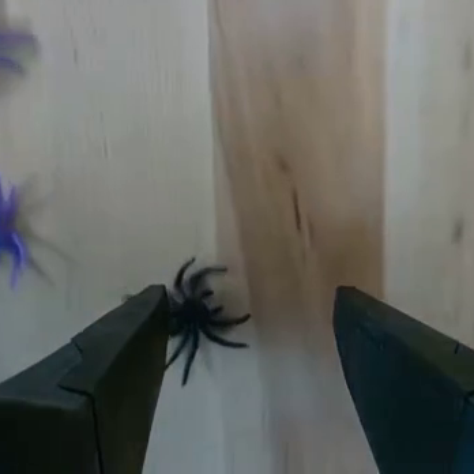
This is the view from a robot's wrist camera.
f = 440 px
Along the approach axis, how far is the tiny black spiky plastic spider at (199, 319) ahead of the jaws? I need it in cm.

0.7

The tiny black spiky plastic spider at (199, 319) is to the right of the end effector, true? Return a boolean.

False

